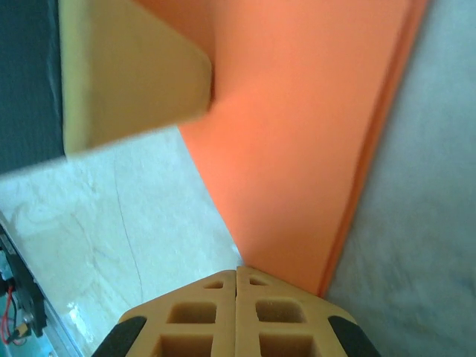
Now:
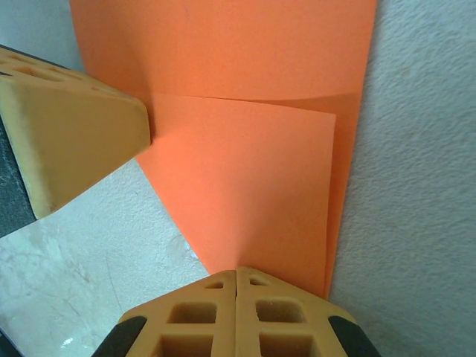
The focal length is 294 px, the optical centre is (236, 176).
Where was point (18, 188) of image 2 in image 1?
moved
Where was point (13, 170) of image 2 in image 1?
moved
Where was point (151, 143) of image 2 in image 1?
moved
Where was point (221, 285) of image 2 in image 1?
on the gripper
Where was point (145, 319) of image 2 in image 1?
on the gripper
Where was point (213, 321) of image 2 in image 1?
on the gripper
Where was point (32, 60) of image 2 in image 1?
out of view
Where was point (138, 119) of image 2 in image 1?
moved
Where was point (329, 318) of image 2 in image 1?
on the gripper
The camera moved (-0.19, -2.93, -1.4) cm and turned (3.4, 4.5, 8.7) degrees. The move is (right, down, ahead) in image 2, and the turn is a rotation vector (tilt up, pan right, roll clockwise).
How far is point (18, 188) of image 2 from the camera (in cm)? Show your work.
Match in image 1: it moved, so can't triangulate
Estimated depth ~ 7.1 cm
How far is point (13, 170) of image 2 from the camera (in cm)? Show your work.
Match in image 1: it moved, so can't triangulate
Estimated depth ~ 6.9 cm
